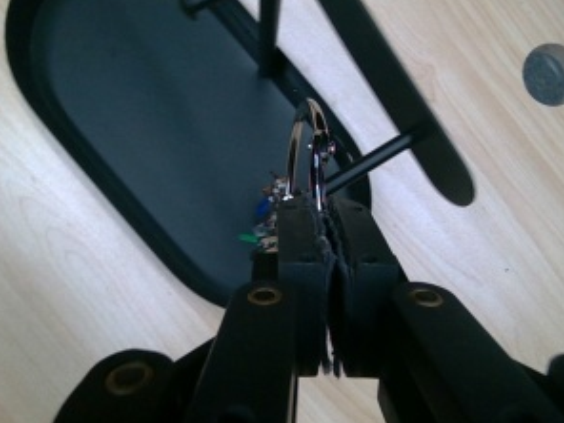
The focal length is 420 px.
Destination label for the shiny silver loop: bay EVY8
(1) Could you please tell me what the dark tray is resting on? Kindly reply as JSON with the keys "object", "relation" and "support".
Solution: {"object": "dark tray", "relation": "on", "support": "light wood-grain surface"}
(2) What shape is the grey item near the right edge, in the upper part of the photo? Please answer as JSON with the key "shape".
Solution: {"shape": "round"}
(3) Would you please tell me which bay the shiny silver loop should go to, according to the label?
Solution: The shiny silver loop should go to bay EVY8.
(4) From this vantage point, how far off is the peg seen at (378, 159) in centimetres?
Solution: Approximately 12 centimeters
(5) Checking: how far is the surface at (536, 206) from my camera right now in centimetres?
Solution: Approximately 33 centimeters
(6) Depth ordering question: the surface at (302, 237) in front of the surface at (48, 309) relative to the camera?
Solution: Yes
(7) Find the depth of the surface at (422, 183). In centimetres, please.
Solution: Approximately 32 centimeters
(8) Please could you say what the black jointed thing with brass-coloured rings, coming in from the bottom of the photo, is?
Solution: A gripper
